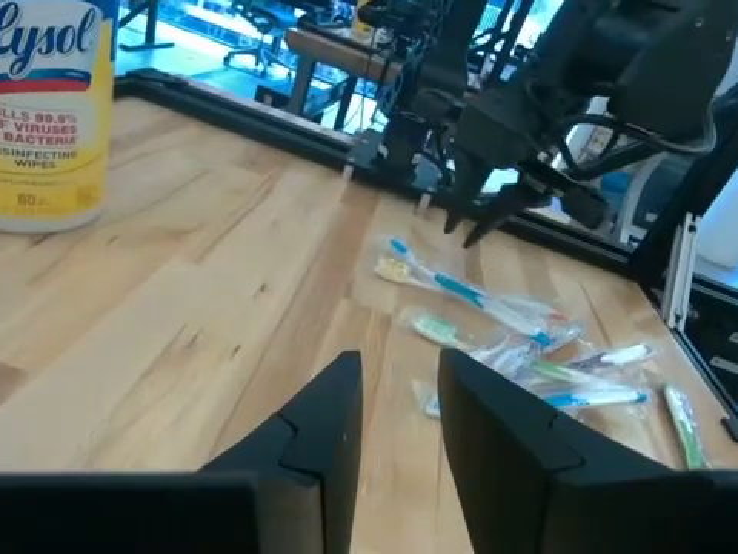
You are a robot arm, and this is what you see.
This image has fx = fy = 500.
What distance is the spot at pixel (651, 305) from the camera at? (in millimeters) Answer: About 618 millimeters
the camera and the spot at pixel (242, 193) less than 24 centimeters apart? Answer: No
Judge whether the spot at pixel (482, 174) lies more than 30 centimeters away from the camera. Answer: Yes
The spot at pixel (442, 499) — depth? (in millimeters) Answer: About 267 millimeters
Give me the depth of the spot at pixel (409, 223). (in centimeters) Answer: About 59 centimeters
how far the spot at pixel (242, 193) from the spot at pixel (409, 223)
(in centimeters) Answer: About 20 centimeters
